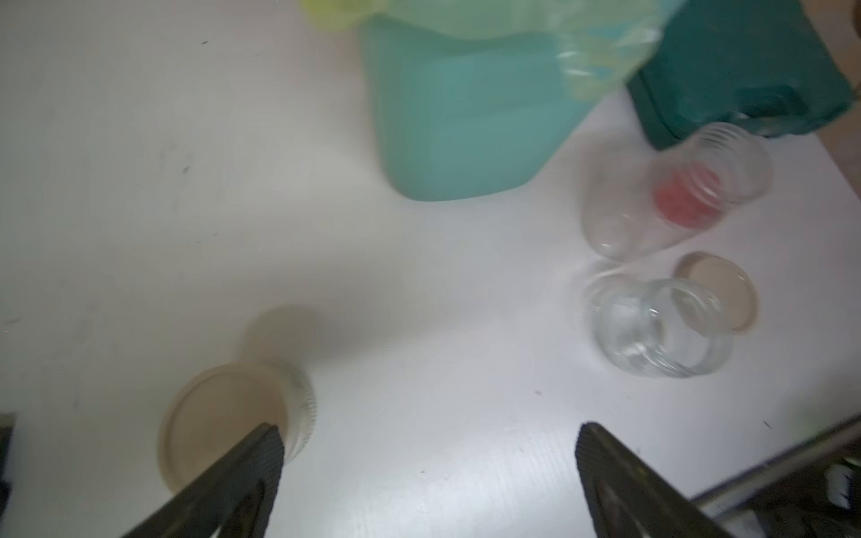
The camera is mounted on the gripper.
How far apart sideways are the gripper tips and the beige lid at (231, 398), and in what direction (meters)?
Left by 0.131 m
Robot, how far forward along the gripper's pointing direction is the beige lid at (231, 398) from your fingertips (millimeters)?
79 mm
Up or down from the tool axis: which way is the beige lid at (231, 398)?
Down
